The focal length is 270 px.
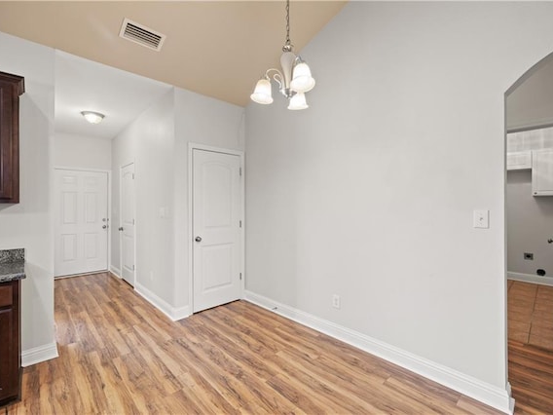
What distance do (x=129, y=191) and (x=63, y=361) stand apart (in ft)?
9.36

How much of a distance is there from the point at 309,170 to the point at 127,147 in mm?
3442

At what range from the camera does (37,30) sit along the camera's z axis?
2.22 meters

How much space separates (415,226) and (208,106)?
2.78 m

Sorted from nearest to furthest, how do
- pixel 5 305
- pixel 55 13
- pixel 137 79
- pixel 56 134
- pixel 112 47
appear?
pixel 5 305 → pixel 55 13 → pixel 112 47 → pixel 137 79 → pixel 56 134

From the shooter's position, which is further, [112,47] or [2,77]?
[112,47]

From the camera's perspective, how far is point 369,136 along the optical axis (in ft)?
8.22

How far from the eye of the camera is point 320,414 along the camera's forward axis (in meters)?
1.76

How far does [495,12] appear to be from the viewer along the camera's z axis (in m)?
1.86

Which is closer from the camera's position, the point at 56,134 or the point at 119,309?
the point at 119,309

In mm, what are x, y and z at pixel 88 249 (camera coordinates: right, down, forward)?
(-3637, 818, 5193)

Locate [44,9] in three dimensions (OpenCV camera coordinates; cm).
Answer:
(-183, -156, 211)

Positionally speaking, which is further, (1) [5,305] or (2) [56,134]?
(2) [56,134]

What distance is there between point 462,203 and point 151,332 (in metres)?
3.11

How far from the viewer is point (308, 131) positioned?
9.90 ft

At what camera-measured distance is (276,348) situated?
8.41ft

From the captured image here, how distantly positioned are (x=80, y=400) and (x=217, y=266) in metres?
1.91

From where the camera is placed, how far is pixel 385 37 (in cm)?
243

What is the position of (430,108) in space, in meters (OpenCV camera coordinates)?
(1.22, -0.78, 2.15)

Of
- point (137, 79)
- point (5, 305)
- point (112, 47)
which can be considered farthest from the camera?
point (137, 79)

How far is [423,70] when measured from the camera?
2.19m

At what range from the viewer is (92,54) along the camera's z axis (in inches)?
101

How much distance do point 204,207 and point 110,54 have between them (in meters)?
1.85
